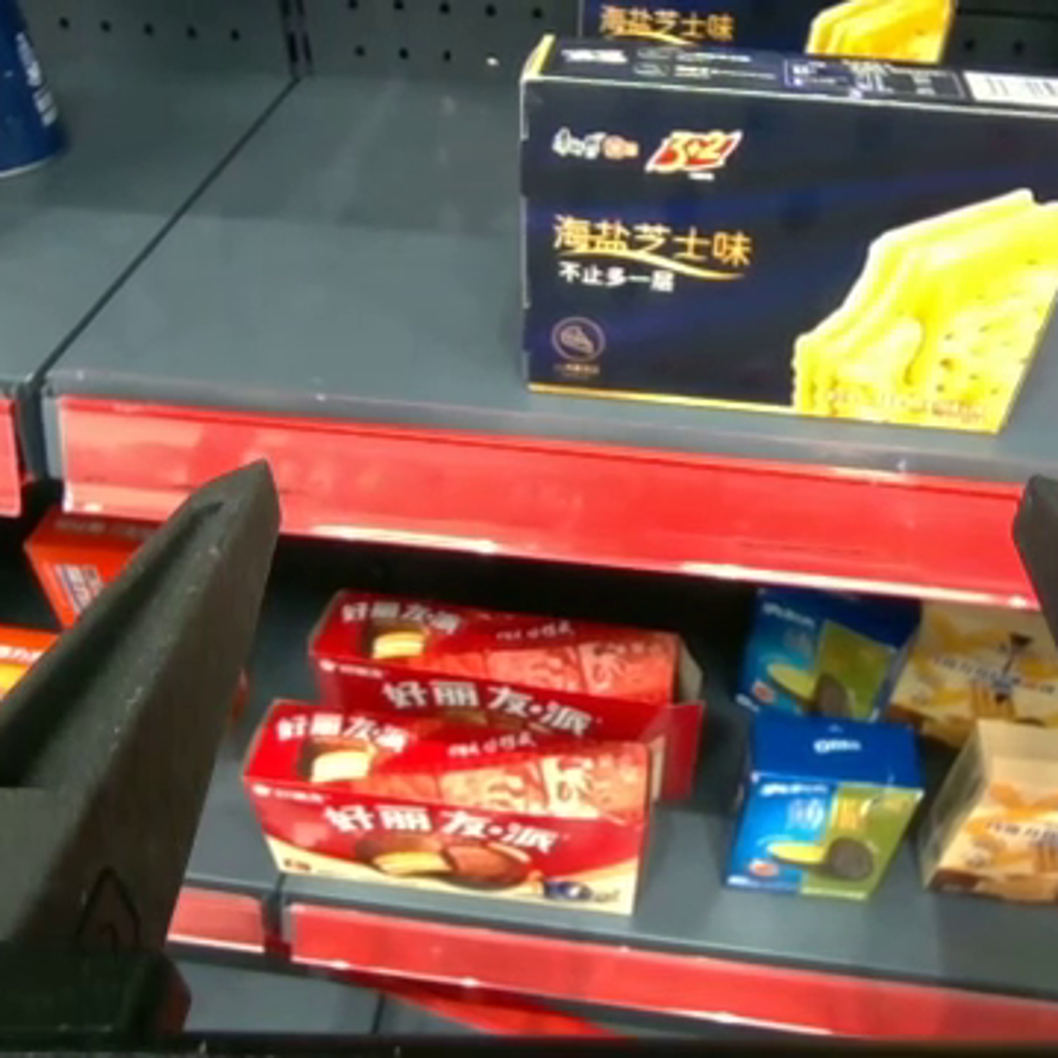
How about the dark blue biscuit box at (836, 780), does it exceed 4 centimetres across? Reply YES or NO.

YES

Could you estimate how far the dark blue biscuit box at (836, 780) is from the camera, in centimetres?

46.6 centimetres

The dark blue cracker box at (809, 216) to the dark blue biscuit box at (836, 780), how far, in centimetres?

30.8 centimetres

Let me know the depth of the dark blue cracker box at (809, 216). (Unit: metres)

0.240 metres

